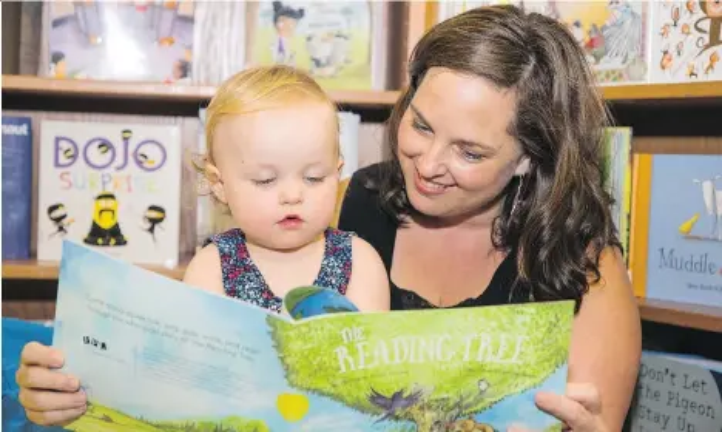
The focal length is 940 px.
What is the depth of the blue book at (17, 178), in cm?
217.6
